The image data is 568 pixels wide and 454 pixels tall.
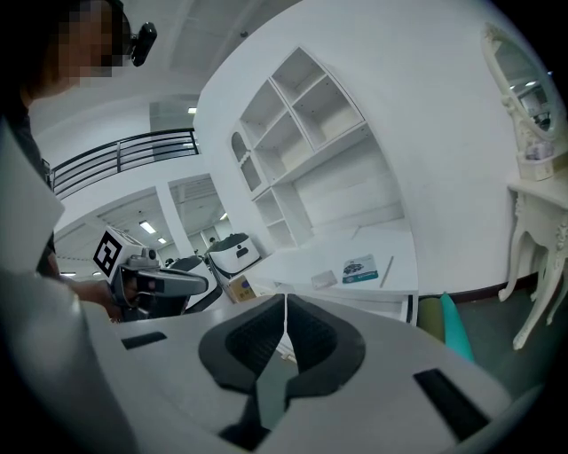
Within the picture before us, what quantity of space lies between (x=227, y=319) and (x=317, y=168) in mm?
1004

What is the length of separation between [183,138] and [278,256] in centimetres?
324.4

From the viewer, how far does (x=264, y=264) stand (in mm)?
953

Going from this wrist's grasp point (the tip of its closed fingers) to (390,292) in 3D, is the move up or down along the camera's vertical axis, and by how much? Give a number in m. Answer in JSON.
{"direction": "down", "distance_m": 0.112}

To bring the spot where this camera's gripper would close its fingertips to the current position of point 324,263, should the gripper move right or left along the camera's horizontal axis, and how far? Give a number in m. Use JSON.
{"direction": "right", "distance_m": 0.182}

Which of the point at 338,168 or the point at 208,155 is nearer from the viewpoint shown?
the point at 338,168

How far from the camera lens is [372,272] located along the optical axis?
37.7 centimetres

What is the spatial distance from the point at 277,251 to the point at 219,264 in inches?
31.06

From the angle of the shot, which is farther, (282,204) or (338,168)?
(282,204)

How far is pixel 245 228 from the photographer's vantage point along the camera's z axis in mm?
1964

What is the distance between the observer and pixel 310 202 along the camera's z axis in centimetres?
105.7

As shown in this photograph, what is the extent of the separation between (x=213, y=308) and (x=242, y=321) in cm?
143.1

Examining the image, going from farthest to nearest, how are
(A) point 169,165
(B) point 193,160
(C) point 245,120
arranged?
(B) point 193,160
(A) point 169,165
(C) point 245,120

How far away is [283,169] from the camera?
1052mm

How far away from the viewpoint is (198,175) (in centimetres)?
207.7

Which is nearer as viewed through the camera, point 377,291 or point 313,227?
point 377,291

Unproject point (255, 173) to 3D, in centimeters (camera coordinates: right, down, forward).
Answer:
(-24.3, -43.4, 99.6)

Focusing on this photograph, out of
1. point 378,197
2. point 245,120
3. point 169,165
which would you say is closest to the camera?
point 378,197

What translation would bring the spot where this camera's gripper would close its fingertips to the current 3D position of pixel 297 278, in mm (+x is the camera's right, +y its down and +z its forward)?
(58, 168, 460)

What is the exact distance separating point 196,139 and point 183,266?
279.0 centimetres

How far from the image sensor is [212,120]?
1.556 meters

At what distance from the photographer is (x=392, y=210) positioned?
0.661 m

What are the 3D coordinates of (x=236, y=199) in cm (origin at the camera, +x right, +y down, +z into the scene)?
(-70.5, -42.0, 182.2)

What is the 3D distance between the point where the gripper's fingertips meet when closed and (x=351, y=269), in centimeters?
43.2

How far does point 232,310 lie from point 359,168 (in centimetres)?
91.0

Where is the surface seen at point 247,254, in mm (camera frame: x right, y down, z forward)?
(-474, 311, 1583)

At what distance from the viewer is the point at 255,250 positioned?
1.697m
